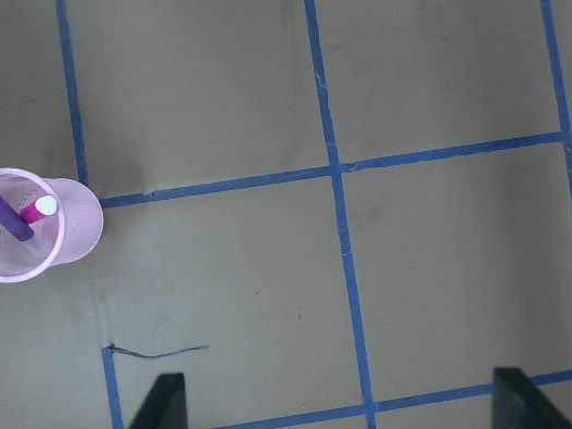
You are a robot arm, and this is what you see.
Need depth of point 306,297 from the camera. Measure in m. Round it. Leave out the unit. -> 0.50
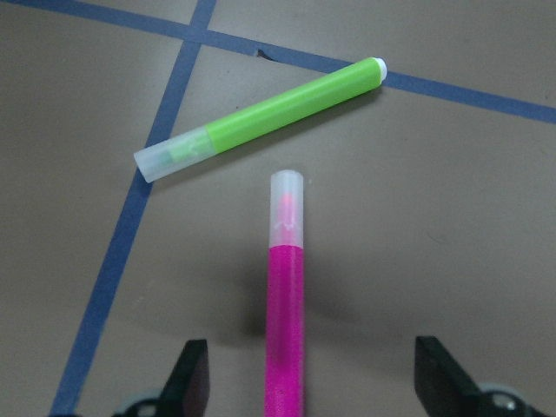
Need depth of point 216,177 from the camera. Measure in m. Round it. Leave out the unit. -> 0.20
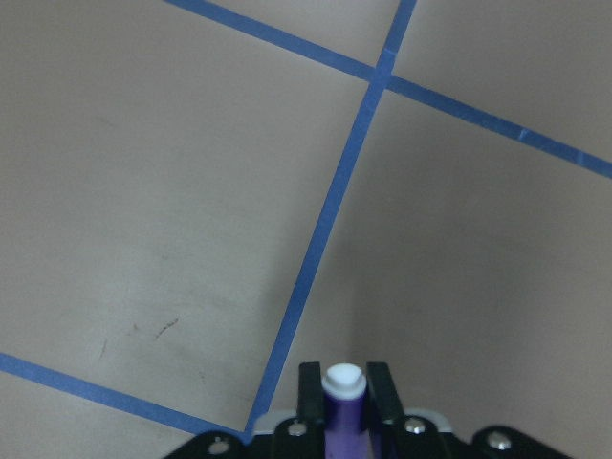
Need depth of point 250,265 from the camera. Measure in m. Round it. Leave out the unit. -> 0.27
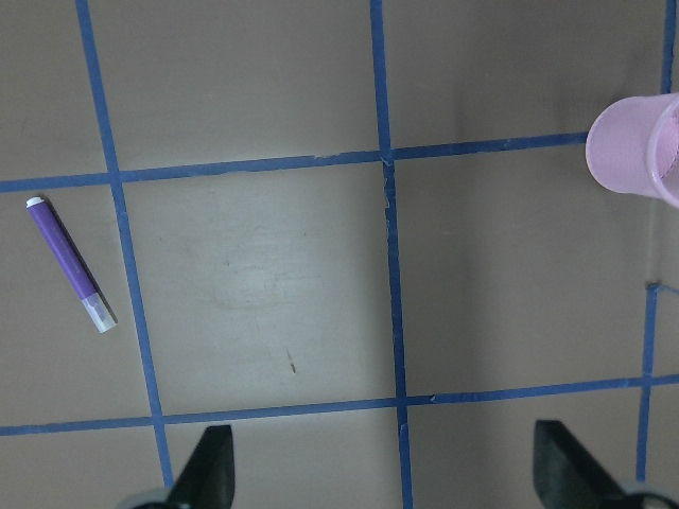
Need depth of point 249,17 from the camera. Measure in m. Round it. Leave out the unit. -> 0.41
